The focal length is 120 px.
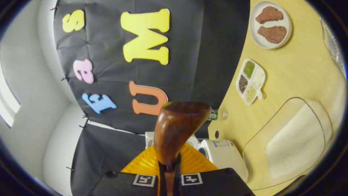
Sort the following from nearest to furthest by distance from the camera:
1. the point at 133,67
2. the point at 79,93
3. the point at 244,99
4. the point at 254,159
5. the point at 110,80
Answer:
1. the point at 254,159
2. the point at 244,99
3. the point at 133,67
4. the point at 110,80
5. the point at 79,93

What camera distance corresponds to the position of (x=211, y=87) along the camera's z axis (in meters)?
0.710

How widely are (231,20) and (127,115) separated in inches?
42.72

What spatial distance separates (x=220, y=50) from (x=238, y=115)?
1.282 feet

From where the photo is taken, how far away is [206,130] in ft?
3.281

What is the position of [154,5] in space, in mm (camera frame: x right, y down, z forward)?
(-89, -531, 430)

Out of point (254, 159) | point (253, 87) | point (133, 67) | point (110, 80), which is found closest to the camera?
point (254, 159)

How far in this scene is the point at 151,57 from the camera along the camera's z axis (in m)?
0.654

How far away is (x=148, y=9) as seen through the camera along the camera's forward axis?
0.449m

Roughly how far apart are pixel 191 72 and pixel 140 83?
1.174ft

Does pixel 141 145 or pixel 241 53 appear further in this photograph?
pixel 141 145

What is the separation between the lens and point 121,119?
1.029 metres

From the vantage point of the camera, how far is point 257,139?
33.8 centimetres

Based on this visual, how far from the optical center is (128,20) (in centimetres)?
50.0

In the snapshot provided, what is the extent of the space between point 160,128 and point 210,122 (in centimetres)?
94.2

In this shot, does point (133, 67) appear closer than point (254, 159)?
No

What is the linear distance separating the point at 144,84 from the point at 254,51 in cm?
68.5

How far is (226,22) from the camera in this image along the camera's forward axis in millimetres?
445

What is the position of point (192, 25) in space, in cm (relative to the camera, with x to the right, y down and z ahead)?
(9.8, -40.7, 49.1)

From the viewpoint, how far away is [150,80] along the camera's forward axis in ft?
2.480

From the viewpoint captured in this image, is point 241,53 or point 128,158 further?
point 128,158

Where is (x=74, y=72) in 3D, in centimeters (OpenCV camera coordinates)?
(-86.6, -24.5, 75.5)

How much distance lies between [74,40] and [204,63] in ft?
3.162
